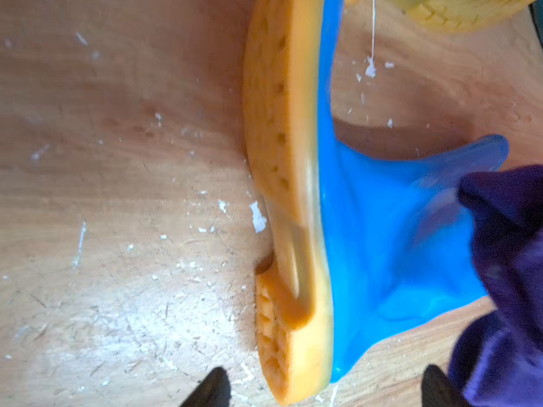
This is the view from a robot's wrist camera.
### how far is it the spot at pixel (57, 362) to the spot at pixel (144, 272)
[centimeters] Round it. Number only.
6

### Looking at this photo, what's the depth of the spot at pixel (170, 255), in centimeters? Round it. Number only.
18

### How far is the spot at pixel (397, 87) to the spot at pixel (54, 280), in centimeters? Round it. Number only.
26

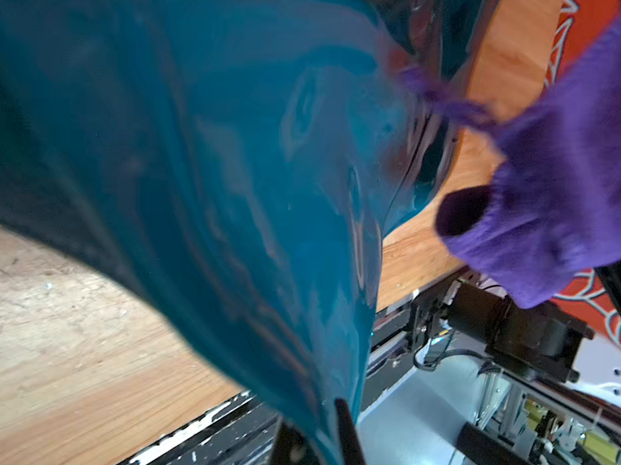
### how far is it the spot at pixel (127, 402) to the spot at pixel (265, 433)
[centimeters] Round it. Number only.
13

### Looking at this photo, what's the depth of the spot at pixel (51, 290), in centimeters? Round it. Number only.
15

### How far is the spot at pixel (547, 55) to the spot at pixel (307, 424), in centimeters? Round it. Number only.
63

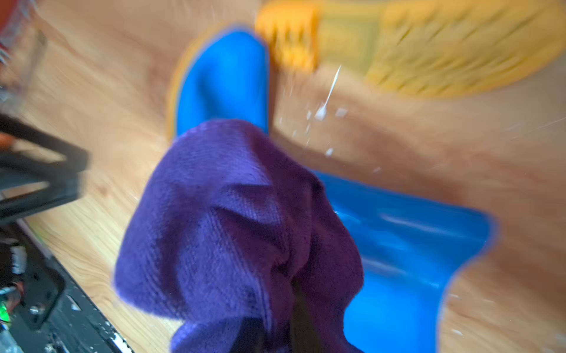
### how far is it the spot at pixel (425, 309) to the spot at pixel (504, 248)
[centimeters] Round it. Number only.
8

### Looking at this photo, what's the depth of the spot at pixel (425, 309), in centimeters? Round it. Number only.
18

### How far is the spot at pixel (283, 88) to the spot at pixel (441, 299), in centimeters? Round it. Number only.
25

